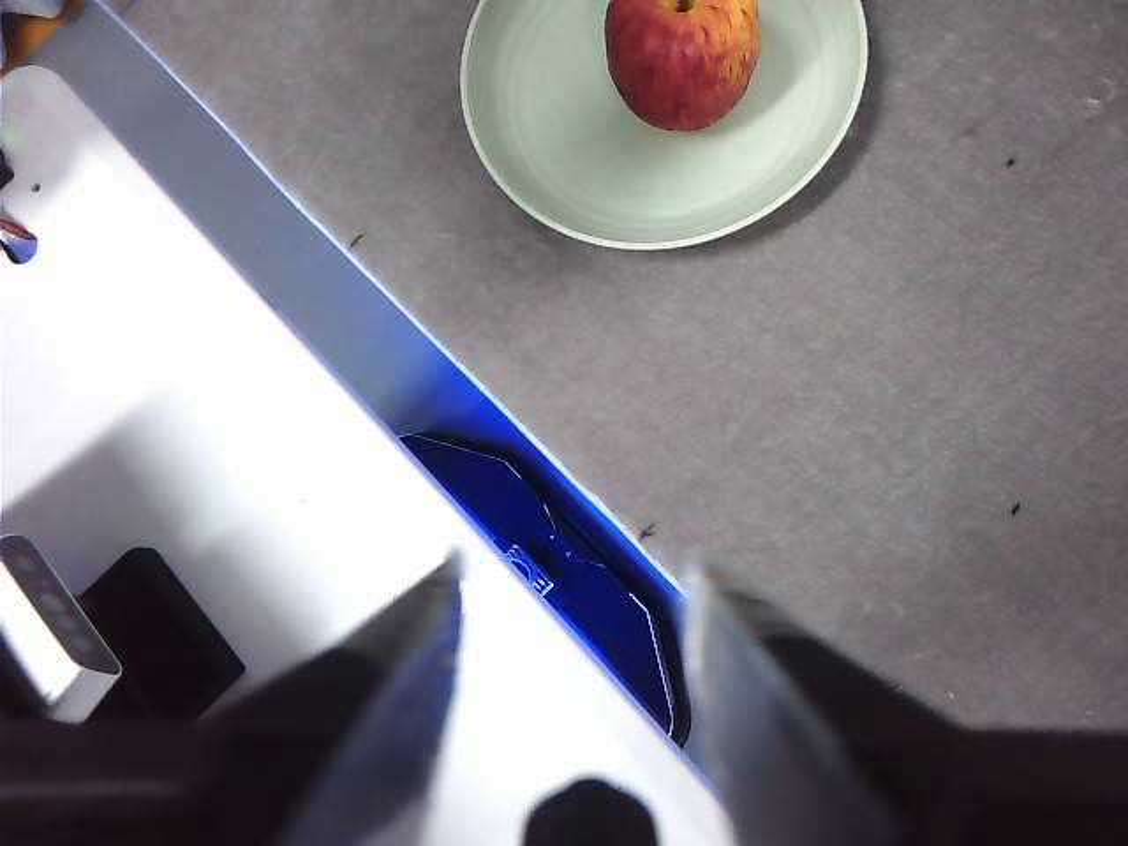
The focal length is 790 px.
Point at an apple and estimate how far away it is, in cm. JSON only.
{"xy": [682, 57], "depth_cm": 34.7}
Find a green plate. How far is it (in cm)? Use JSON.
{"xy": [612, 180], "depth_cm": 41.3}
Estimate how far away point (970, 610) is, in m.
0.350
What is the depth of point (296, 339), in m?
0.420
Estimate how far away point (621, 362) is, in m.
0.396
